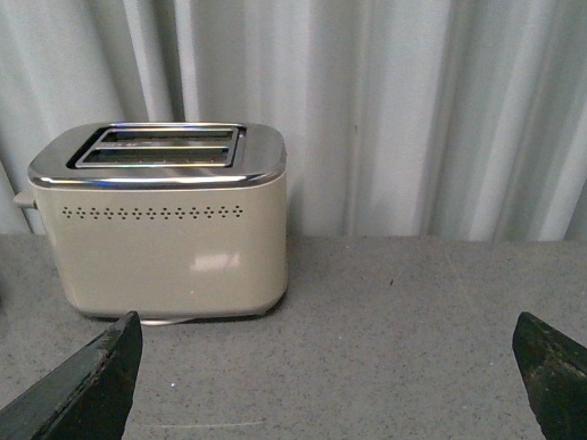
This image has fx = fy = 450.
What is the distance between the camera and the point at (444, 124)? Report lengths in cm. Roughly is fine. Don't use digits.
Sixty-one centimetres
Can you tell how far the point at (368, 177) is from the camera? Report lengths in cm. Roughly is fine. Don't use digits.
Sixty-six centimetres
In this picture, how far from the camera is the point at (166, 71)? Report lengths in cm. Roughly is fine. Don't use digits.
Fifty-eight centimetres
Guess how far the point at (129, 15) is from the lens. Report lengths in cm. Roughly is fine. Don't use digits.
Fifty-two centimetres
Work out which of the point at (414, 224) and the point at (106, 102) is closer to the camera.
The point at (106, 102)
